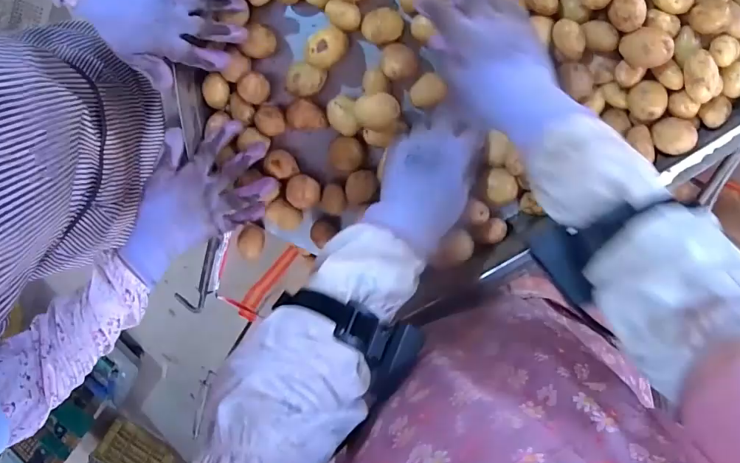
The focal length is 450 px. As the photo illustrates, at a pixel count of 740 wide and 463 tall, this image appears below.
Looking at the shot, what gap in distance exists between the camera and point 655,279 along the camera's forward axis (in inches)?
10.03

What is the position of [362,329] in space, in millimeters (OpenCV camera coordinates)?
(-7, 76, 353)

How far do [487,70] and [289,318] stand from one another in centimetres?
24.6

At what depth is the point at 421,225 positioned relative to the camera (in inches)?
16.28

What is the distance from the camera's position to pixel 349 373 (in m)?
0.335

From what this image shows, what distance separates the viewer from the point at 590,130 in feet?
0.981

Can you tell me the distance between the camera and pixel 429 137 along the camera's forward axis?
0.443 metres

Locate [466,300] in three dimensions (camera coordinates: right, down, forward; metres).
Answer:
(0.110, 0.079, 0.510)

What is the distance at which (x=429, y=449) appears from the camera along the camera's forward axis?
0.799 ft

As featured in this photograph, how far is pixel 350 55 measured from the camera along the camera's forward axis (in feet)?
1.619

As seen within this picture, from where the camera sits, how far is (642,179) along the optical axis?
0.282m

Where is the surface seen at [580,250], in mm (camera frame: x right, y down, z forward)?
(151, 15, 303)

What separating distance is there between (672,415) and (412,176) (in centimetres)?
30.4

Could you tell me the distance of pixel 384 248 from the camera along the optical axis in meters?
0.382

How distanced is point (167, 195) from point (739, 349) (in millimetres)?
510

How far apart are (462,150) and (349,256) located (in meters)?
0.161
